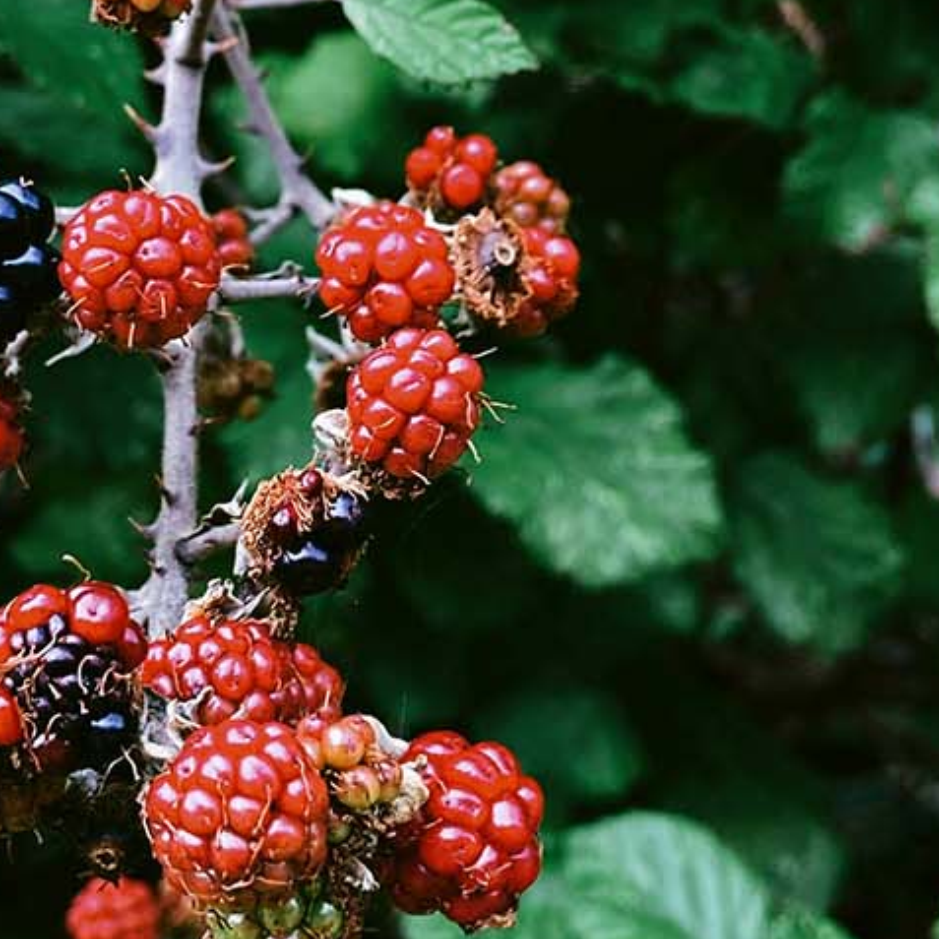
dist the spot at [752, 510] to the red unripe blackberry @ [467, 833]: 20 centimeters
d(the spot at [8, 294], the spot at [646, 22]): 16 centimeters
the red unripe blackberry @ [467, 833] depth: 18 centimeters
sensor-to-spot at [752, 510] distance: 38 centimeters
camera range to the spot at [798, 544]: 38 centimeters
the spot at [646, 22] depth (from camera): 34 centimeters
